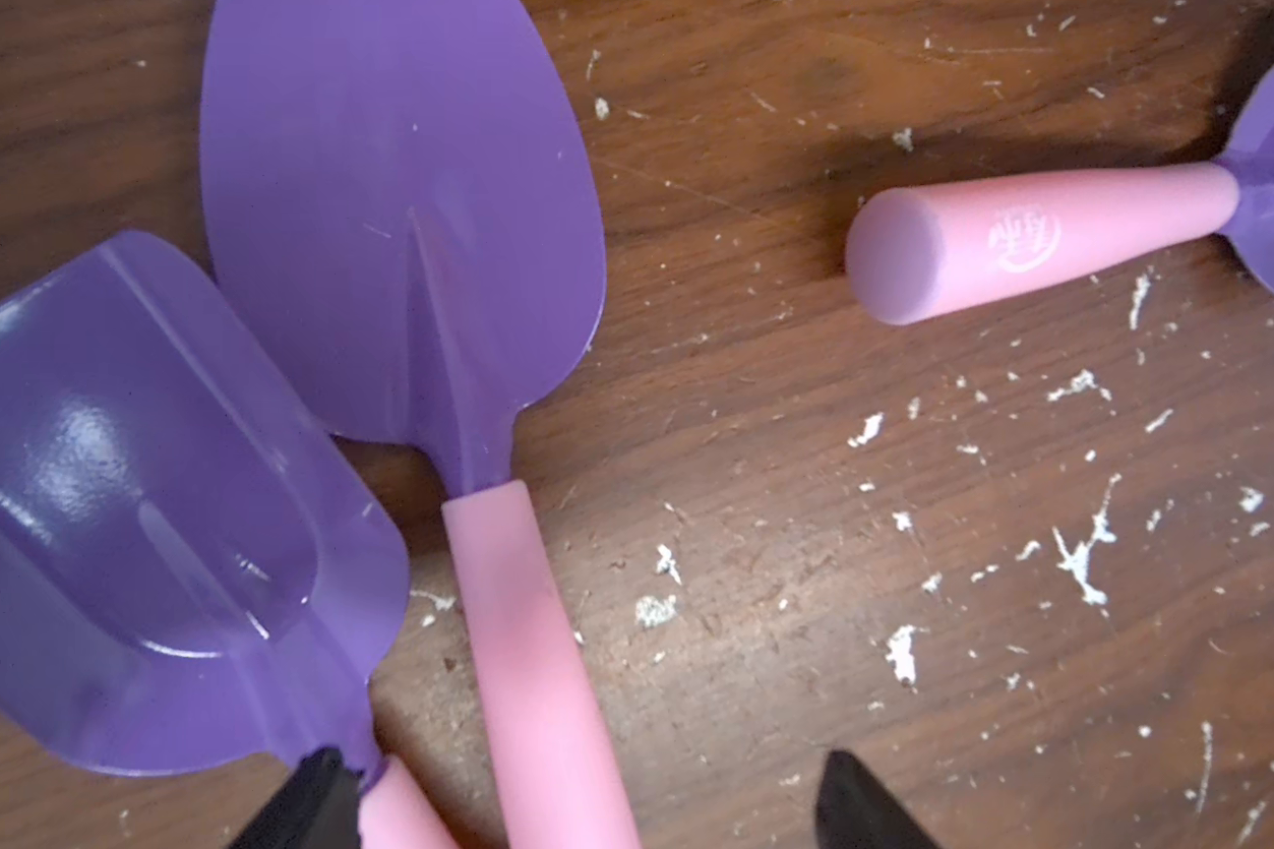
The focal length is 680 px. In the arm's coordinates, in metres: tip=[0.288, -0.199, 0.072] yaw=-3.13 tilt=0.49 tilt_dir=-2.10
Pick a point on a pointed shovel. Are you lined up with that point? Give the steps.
Pointed shovel: at (388, 136)
Going straight down, the gripper lands at: (530, 656)
Error right in the picture: about -0.024 m
Error up in the picture: about 0.089 m
Picture right, in the arm's axes = (cos(yaw), sin(yaw)) = (cos(-3.13), sin(-3.13)) = (-1.000, -0.012)
Picture up, in the arm's axes = (-sin(yaw), cos(yaw)) = (0.012, -1.000)
Move = error right * picture right + error up * picture up = -0.024 * (-1.000, -0.012) + 0.089 * (0.012, -1.000) = (0.025, -0.089) m
New position = tip + move = (0.288, -0.199) + (0.025, -0.089) = (0.313, -0.288) m
Distance to move = sqrt(0.025^2 + (-0.089)^2) = 0.092 m
Lined up (within 0.02 m)? 0.092 >= 0.02, so no
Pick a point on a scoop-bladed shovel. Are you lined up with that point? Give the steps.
Scoop-bladed shovel: at (73, 518)
Going straight down, the gripper lands at: (530, 656)
Error right in the picture: about -0.076 m
Error up in the picture: about 0.028 m
Picture right, in the arm's axes = (cos(yaw), sin(yaw)) = (cos(-3.13), sin(-3.13)) = (-1.000, -0.012)
Picture up, in the arm's axes = (-sin(yaw), cos(yaw)) = (0.012, -1.000)
Move = error right * picture right + error up * picture up = -0.076 * (-1.000, -0.012) + 0.028 * (0.012, -1.000) = (0.076, -0.027) m
New position = tip + move = (0.288, -0.199) + (0.076, -0.027) = (0.364, -0.226) m
Distance to move = sqrt(0.076^2 + (-0.027)^2) = 0.081 m
Lined up (within 0.02 m)? 0.081 >= 0.02, so no
